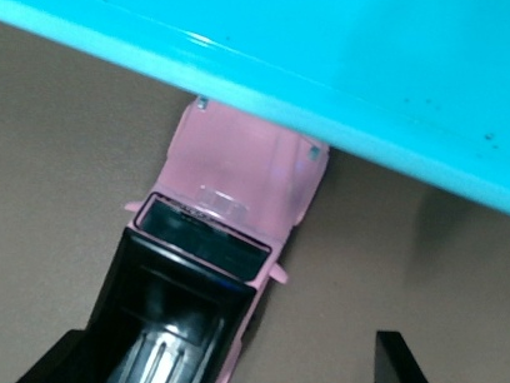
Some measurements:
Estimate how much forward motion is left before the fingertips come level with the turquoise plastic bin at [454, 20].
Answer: Approximately 1 inch
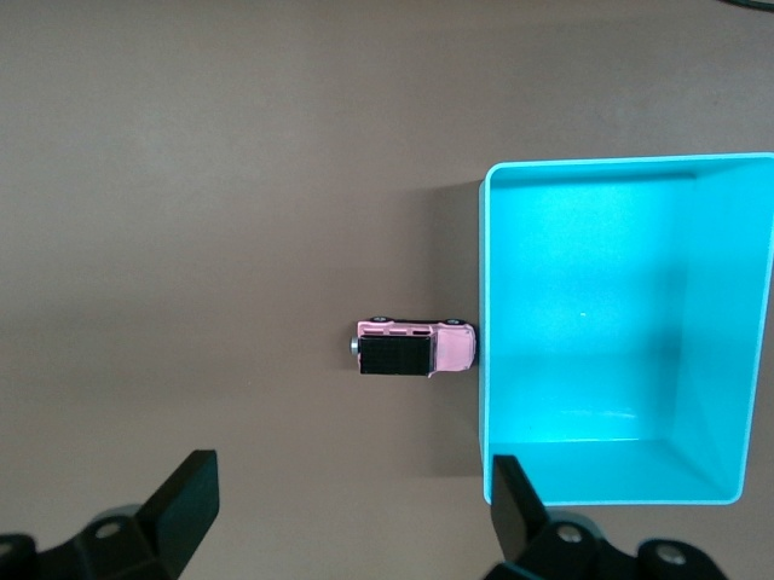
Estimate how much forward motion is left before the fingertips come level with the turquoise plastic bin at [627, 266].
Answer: Approximately 13 inches
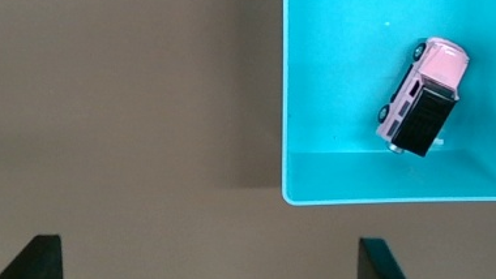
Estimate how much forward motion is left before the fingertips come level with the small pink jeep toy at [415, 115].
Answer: Approximately 14 inches
